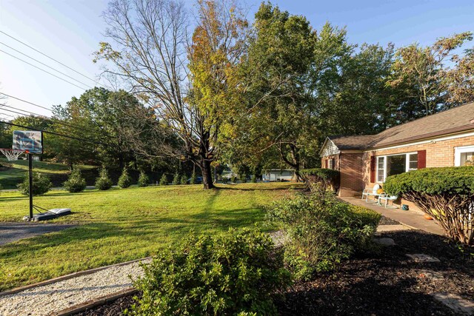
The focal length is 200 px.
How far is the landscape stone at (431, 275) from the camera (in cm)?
287.5
